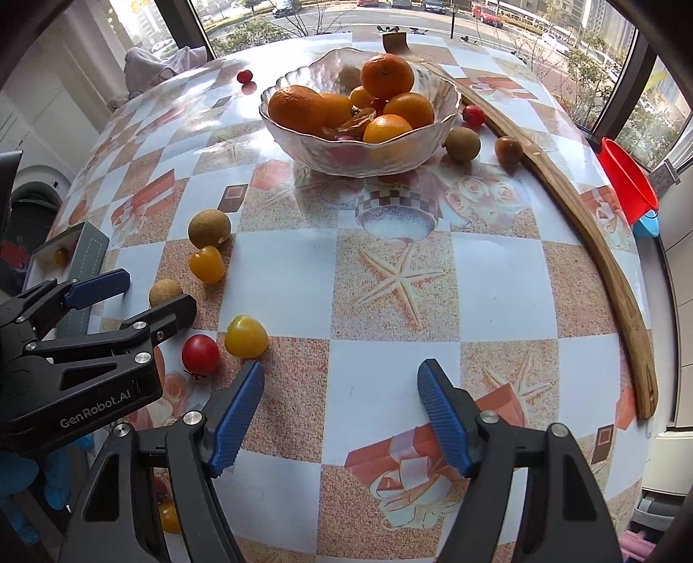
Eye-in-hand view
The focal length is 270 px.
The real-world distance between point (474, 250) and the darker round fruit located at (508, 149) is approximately 92 mm.
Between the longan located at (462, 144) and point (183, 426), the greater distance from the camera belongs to the longan located at (462, 144).
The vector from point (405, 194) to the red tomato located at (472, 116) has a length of 107 mm.
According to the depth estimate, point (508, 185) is 149 mm from the camera.
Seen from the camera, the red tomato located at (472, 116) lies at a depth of 160 mm.
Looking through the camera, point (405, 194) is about 154 mm away.
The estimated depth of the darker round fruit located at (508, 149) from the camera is 142 mm.
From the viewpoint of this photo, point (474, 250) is 138 mm away.
